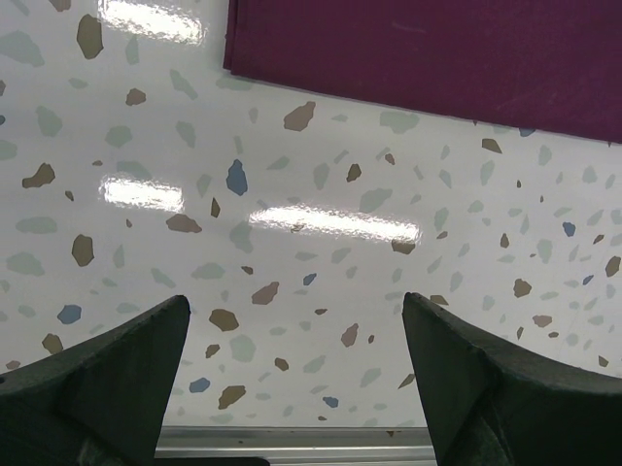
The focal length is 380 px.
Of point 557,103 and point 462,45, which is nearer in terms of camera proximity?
point 462,45

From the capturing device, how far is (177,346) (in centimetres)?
13.4

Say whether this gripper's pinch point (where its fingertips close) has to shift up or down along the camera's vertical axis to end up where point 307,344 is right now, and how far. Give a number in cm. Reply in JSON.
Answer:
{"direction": "down", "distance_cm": 5.6}

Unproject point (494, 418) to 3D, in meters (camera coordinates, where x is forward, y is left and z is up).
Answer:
(0.076, -0.036, -0.037)

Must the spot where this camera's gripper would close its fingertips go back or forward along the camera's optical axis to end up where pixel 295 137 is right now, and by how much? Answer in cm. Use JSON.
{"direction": "forward", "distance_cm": 8.3}

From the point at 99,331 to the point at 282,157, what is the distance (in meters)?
0.17

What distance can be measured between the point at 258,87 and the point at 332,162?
63mm

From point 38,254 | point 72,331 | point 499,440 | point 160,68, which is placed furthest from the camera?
point 72,331

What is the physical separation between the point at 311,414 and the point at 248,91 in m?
0.25

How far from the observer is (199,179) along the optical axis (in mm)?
229

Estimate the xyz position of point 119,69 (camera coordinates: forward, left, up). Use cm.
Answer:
(20.1, 10.6, 9.0)

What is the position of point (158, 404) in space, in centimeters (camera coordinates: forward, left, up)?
(11.7, 4.9, -5.2)

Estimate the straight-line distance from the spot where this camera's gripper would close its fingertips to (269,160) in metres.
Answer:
0.11

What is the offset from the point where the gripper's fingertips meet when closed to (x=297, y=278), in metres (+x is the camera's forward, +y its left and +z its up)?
(0.115, 0.005, -0.005)

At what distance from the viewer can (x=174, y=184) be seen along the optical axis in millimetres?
227

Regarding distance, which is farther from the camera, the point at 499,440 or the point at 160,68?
the point at 160,68

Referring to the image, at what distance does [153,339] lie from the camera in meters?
0.11

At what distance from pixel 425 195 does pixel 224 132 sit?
0.14 m

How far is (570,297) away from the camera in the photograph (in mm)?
319

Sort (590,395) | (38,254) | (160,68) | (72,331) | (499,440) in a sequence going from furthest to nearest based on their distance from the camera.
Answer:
1. (72,331)
2. (38,254)
3. (160,68)
4. (499,440)
5. (590,395)

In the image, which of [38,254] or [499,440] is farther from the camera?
[38,254]

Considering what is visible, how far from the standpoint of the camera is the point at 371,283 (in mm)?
276

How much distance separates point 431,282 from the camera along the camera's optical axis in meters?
0.29

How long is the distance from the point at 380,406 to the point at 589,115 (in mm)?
272

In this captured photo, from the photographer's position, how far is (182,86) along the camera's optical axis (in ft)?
0.69

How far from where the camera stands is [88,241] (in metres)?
0.23

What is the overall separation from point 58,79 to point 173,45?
6.2 cm
